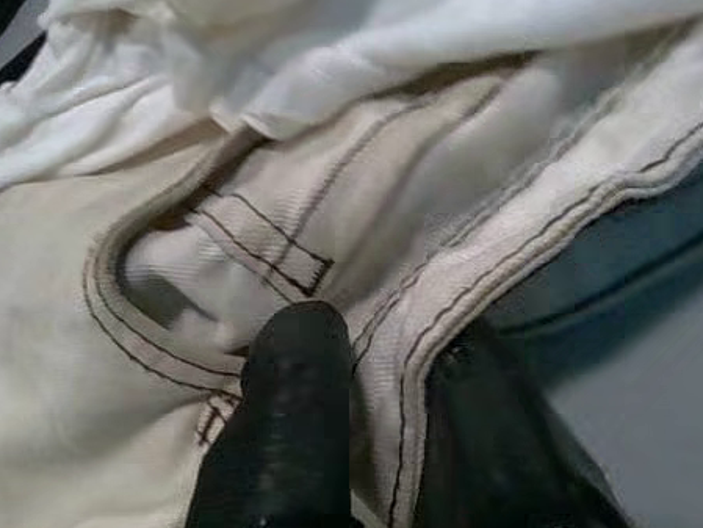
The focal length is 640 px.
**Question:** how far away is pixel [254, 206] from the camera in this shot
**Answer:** 10.8 cm

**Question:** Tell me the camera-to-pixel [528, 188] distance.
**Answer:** 9.5 cm

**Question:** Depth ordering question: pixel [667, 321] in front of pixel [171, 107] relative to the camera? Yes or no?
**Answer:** yes

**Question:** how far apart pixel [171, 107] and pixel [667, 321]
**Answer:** 11.5 cm

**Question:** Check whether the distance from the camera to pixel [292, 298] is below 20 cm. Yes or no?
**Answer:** yes

